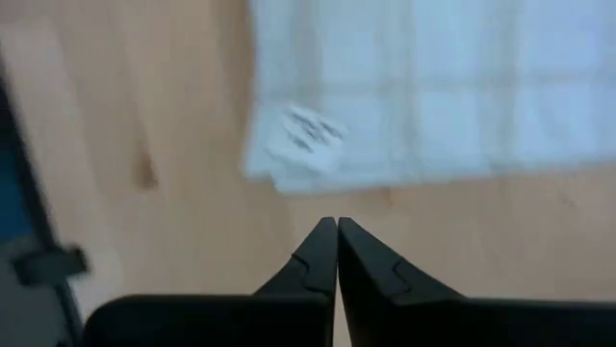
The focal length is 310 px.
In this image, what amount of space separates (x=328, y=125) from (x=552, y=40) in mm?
155

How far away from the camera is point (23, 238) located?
9.61 inches

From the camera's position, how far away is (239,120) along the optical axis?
222 millimetres

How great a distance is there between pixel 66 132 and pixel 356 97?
0.701 feet

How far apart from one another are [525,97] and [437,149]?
66mm

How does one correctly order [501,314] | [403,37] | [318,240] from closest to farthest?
[501,314] < [318,240] < [403,37]

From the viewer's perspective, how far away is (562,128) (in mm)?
210

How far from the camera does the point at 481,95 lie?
0.209 metres

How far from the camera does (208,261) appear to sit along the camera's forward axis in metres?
0.242

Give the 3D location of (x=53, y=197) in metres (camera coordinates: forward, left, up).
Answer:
(0.238, 0.198, -0.017)

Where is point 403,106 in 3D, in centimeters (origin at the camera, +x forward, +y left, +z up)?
(21.2, -6.4, 4.6)

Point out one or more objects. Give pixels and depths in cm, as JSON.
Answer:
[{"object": "label tag", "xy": [310, 127], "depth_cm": 21.8}]

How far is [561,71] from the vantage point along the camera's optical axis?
20.4 centimetres

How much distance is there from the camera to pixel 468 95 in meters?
0.209

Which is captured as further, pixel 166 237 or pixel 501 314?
pixel 166 237

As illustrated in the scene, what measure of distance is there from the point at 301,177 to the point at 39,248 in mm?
216

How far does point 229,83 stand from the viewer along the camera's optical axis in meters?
0.218

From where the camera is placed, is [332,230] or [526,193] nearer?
[332,230]
